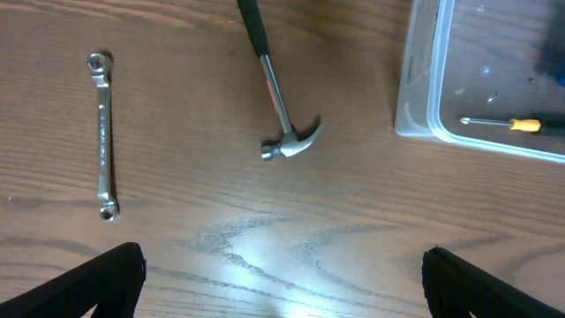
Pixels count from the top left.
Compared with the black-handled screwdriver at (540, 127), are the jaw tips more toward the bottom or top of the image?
bottom

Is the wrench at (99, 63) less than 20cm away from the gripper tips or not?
nope

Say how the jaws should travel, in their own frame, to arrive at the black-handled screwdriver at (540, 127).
right: 25.7cm, then down: 2.4cm, then forward: 19.9cm

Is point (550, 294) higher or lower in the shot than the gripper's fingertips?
lower

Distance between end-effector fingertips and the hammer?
19.0cm

